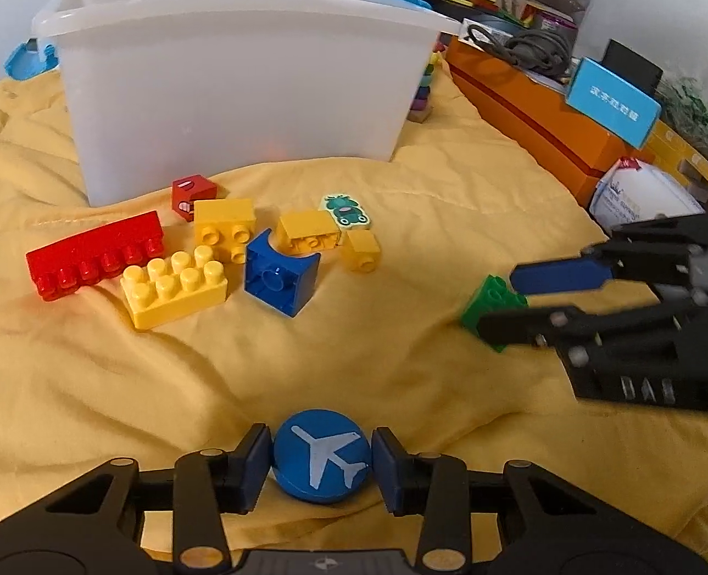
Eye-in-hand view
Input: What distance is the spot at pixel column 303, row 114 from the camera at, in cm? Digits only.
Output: 24.7
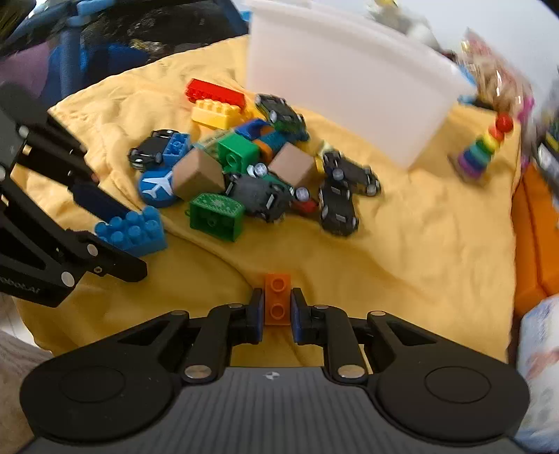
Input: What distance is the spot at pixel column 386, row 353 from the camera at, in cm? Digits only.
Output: 6.7
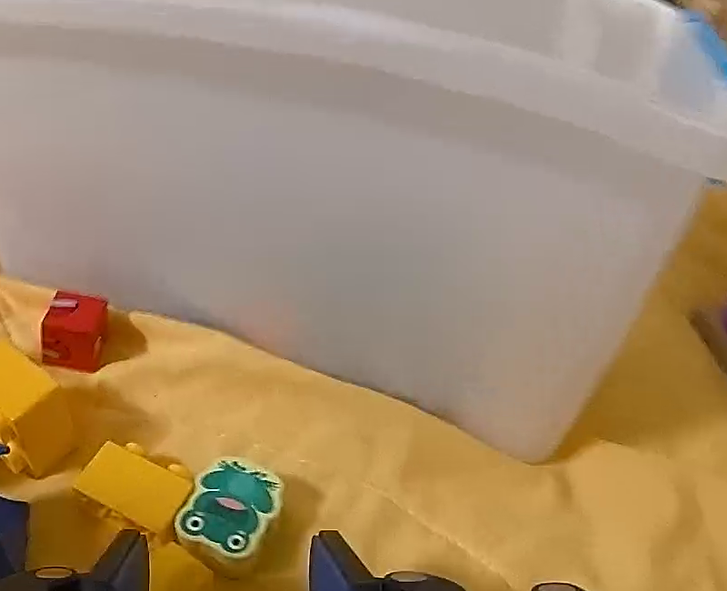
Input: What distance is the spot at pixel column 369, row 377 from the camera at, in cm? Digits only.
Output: 22.0
